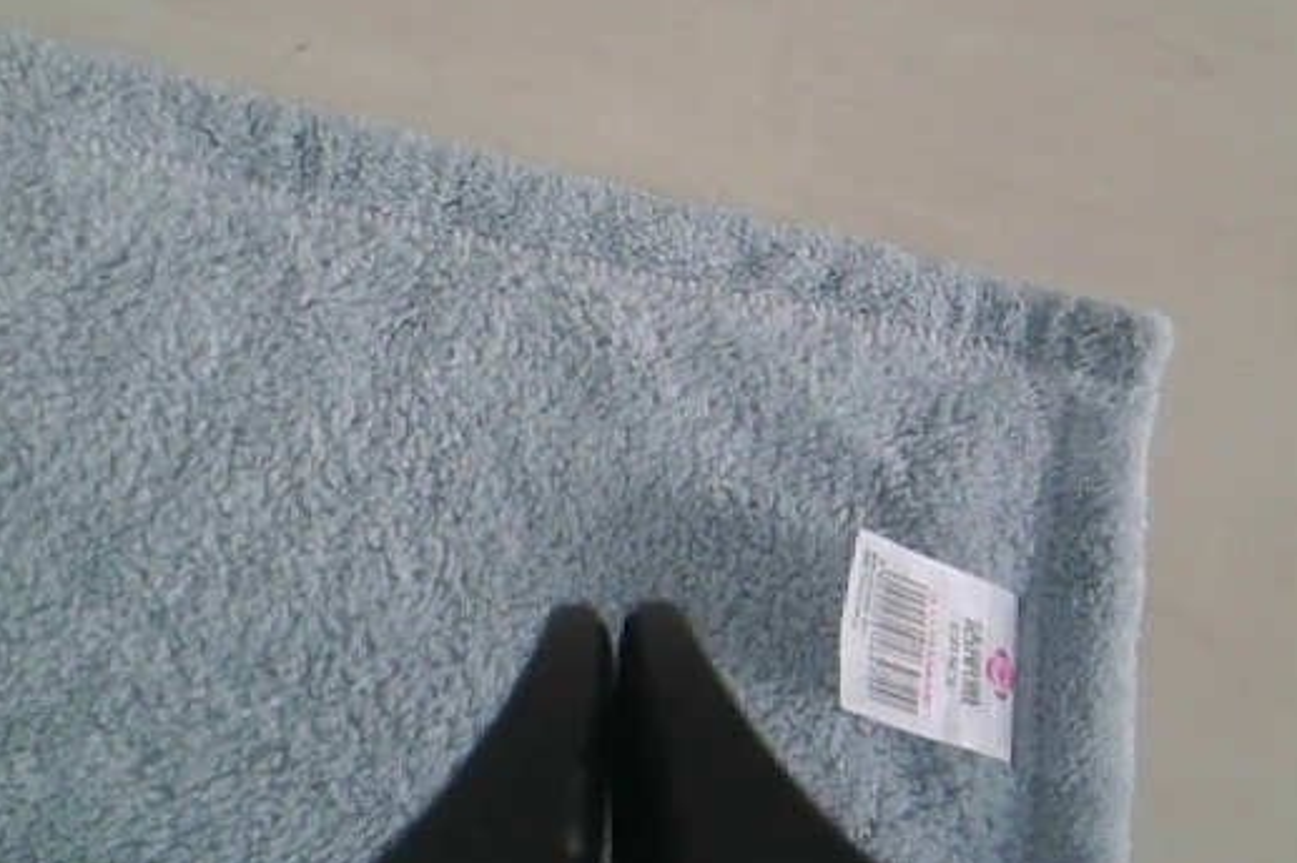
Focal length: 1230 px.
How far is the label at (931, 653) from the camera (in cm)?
22.3
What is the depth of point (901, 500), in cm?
23.3
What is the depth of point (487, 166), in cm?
24.2
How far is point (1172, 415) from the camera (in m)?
0.252
